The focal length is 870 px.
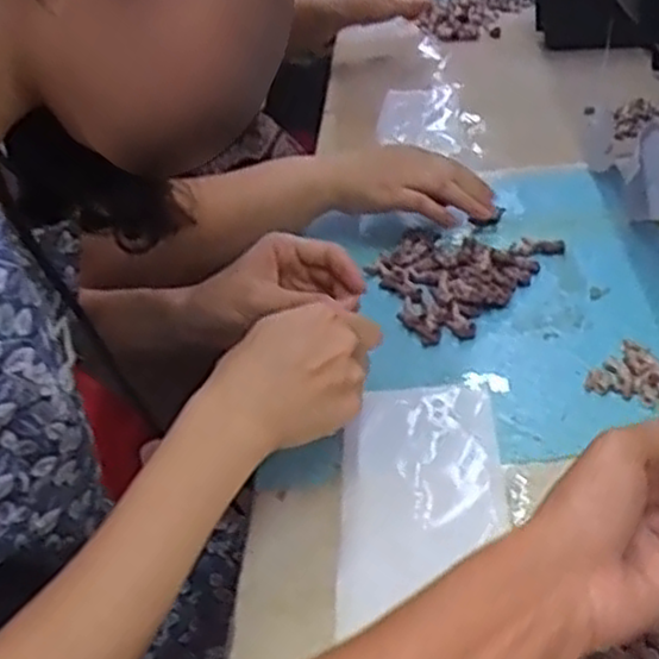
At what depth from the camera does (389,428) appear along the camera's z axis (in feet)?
1.87

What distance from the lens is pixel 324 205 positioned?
774mm

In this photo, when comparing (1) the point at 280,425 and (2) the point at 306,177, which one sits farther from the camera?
(2) the point at 306,177

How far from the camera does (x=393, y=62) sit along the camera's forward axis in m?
1.35

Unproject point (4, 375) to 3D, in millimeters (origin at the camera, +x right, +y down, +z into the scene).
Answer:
(-148, 22, 411)

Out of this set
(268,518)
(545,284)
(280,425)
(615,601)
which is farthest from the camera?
(545,284)

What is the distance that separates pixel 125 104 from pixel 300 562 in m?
0.26

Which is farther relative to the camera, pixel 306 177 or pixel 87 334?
pixel 306 177

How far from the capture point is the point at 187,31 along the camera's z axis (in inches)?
15.94

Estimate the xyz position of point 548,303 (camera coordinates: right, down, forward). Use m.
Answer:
(0.174, -0.020, 0.675)

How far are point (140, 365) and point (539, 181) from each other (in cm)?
48.4

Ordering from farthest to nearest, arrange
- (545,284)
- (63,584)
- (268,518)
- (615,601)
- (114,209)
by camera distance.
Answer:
(545,284)
(114,209)
(268,518)
(63,584)
(615,601)

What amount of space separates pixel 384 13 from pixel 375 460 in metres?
0.84

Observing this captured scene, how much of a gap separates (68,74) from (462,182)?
430 mm

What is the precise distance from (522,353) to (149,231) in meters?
0.28

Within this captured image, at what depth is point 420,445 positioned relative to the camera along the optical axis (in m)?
0.55

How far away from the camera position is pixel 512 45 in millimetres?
1250

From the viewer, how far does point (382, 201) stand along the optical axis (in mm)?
753

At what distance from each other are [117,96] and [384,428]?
268 mm

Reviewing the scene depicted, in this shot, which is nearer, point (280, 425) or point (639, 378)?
point (280, 425)

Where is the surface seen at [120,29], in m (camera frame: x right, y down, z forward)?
(-0.089, -0.128, 0.389)

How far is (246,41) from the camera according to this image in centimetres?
44.6

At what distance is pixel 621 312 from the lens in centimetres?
65.1
